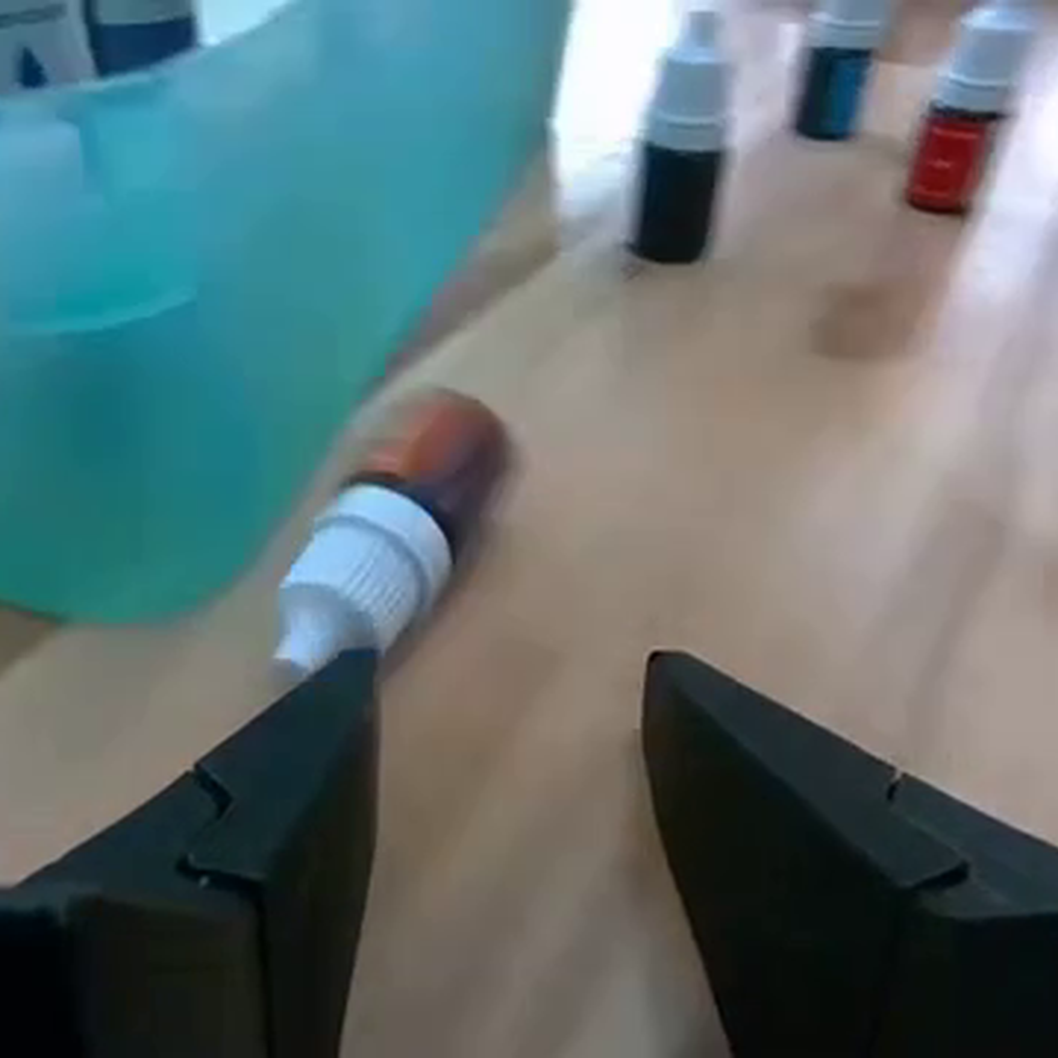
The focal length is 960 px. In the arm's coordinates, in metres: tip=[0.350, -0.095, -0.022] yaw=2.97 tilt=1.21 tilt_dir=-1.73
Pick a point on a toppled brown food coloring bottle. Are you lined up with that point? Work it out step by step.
Toppled brown food coloring bottle: pixel (395, 527)
Where the gripper would land if lowered vertically: (522, 779)
Offset right in the image: about -0.016 m
Offset up in the image: about 0.031 m
Image right, in the arm's axes = (cos(yaw), sin(yaw)) = (cos(2.97), sin(2.97)) = (-0.985, 0.171)
Image up, in the arm's axes = (-sin(yaw), cos(yaw)) = (-0.171, -0.985)
Move = offset right * image right + offset up * image up = -0.016 * (-0.985, 0.171) + 0.031 * (-0.171, -0.985) = (0.010, -0.033) m
Target = tip + move = (0.350, -0.095) + (0.010, -0.033) = (0.360, -0.128) m
Length of the move = sqrt(0.010^2 + (-0.033)^2) = 0.034 m
Lined up (within 0.02 m)? 0.034 >= 0.02, so no
